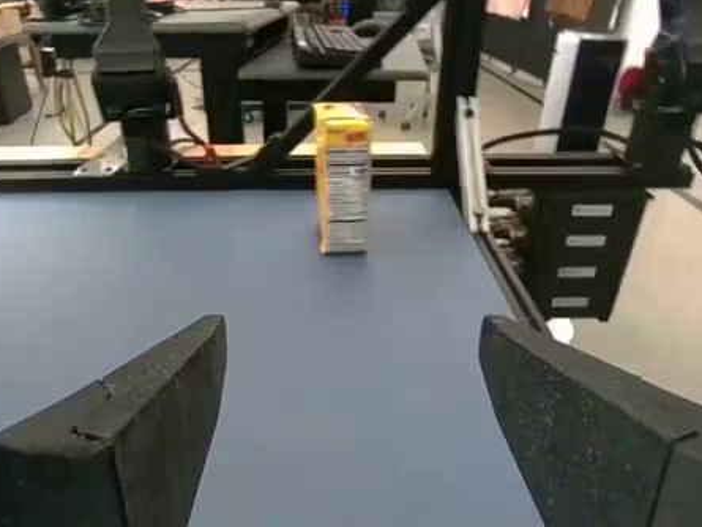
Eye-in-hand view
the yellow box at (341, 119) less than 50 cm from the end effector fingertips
Yes
